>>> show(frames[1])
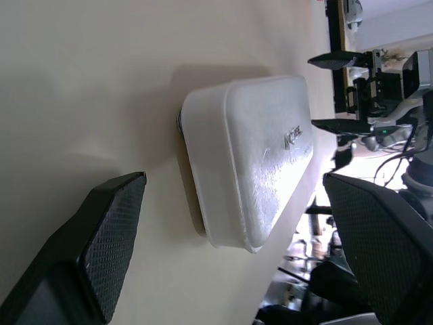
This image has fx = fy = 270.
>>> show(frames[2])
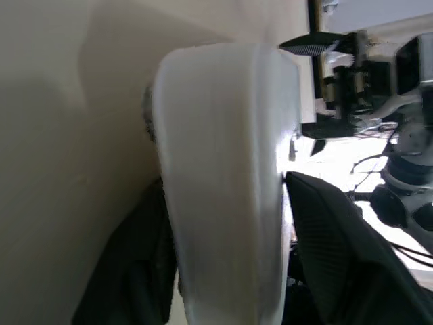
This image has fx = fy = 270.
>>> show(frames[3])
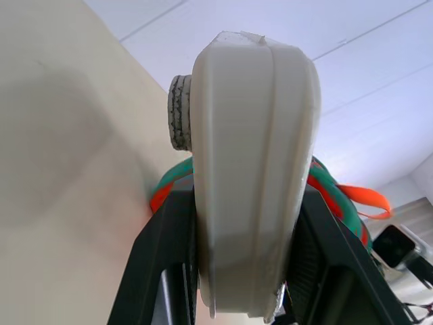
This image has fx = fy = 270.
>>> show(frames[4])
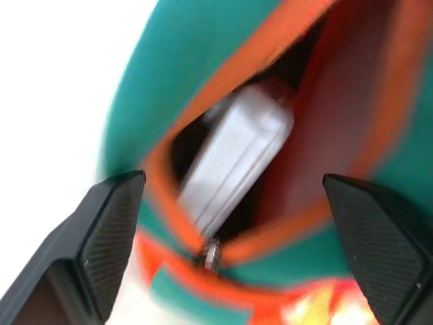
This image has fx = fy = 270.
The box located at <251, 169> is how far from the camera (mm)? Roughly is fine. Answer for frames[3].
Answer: 61mm
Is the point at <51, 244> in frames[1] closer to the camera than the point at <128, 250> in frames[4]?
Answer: Yes
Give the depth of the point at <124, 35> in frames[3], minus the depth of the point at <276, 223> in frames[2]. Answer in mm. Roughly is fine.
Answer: 373mm
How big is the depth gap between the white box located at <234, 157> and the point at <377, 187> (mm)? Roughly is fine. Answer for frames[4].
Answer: 32mm
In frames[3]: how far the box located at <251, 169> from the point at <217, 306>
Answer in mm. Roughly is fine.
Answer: 46mm
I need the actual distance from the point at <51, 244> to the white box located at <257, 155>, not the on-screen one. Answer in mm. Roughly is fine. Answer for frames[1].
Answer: 89mm
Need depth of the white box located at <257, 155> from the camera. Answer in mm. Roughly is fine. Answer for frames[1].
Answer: 125mm
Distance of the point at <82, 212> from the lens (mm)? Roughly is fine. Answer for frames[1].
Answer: 67mm
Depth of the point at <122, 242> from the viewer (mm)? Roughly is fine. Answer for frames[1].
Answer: 76mm
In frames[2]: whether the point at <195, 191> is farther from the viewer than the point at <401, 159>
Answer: No
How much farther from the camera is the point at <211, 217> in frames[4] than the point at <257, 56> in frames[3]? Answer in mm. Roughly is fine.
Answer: 59mm
